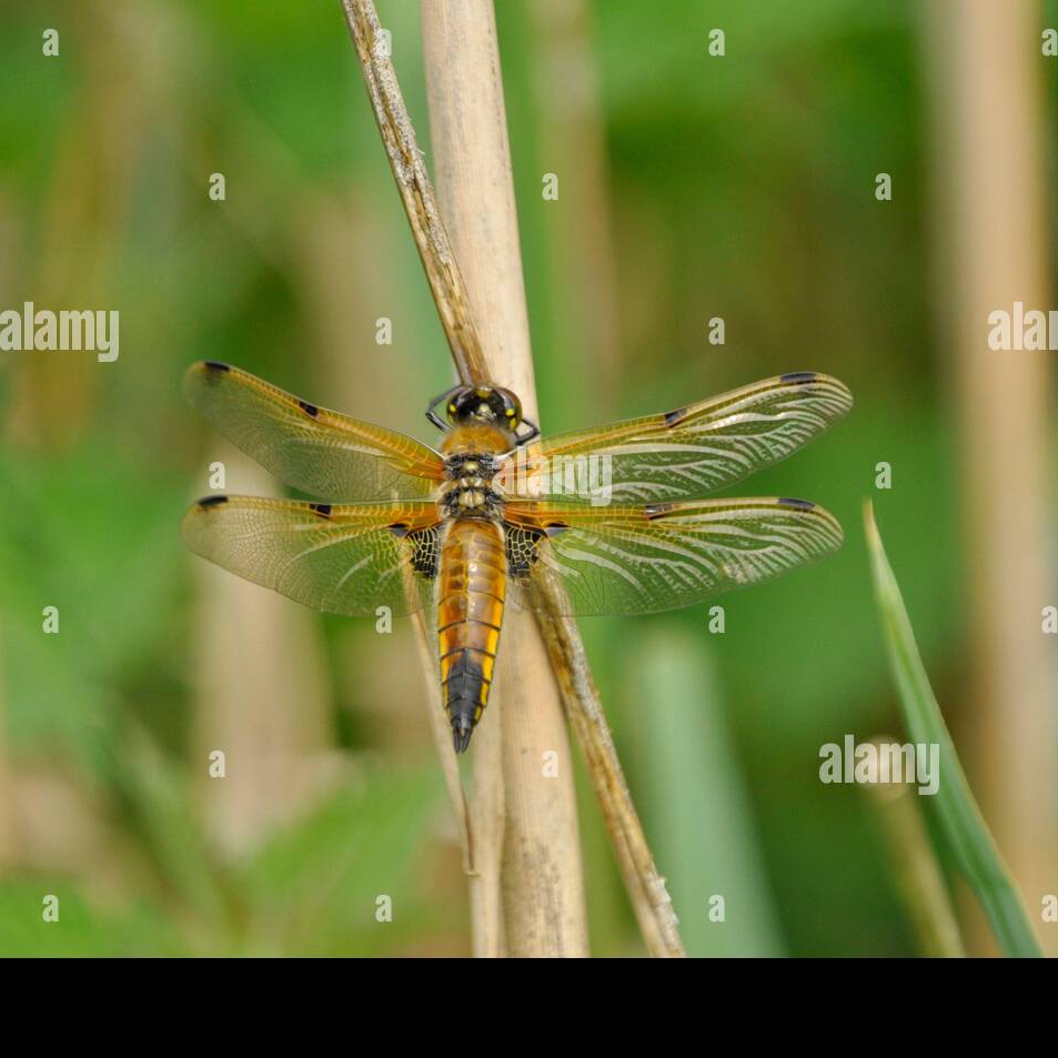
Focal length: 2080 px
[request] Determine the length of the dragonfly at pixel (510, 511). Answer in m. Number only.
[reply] 0.079
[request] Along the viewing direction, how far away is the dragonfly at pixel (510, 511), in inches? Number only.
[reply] 10.0
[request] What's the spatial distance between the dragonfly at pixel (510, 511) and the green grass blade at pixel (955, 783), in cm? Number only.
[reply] 7.4
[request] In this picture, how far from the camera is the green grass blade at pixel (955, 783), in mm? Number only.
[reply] 201
